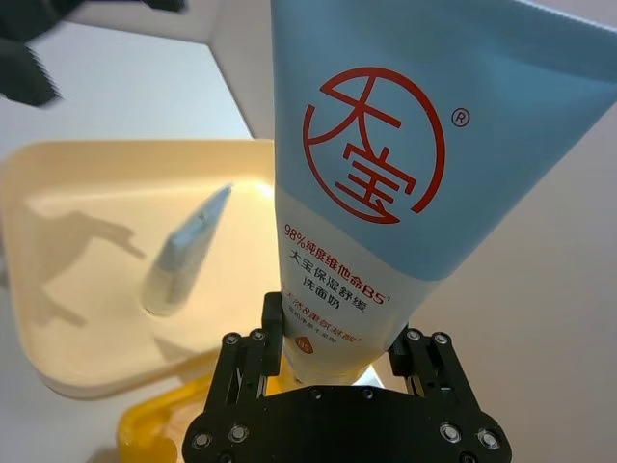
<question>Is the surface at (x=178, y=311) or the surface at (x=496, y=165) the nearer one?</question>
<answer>surface at (x=496, y=165)</answer>
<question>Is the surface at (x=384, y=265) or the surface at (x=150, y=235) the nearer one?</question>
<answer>surface at (x=384, y=265)</answer>
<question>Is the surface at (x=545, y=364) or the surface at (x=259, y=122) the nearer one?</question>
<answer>surface at (x=545, y=364)</answer>
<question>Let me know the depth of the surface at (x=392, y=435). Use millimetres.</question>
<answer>107</answer>
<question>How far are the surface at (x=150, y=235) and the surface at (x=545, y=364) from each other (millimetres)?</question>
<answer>424</answer>
